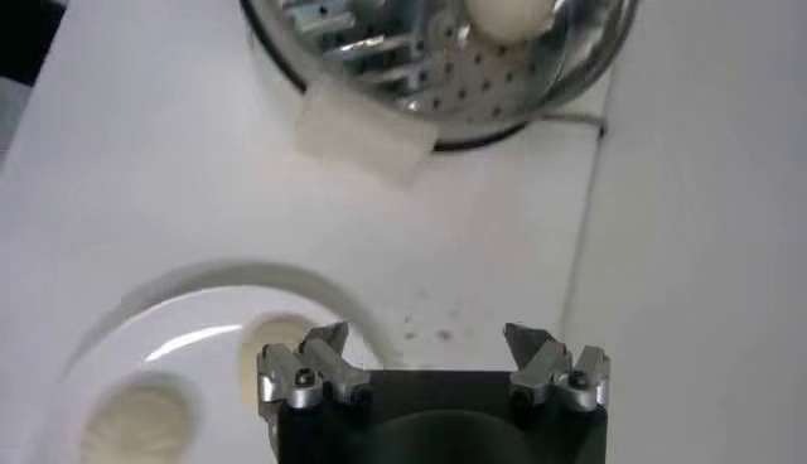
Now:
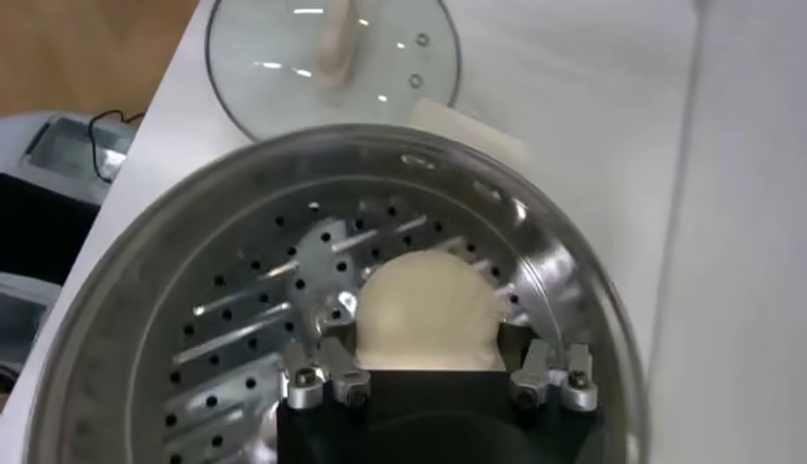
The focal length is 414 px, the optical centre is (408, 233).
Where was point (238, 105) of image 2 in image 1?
out of view
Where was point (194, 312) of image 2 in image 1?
out of view
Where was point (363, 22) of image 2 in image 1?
out of view
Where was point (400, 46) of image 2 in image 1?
out of view
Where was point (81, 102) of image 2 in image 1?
out of view
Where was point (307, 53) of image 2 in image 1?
out of view
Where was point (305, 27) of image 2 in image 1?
out of view
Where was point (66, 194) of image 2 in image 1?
out of view
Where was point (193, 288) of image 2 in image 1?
out of view
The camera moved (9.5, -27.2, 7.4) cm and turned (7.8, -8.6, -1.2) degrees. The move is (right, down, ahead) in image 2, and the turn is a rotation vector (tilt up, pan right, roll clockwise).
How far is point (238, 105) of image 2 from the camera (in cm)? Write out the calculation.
Same point in image 1: out of view, so can't triangulate
Depth ≈ 44.8 cm
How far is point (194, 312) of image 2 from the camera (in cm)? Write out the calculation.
Same point in image 1: out of view, so can't triangulate
Depth ≈ 26.4 cm
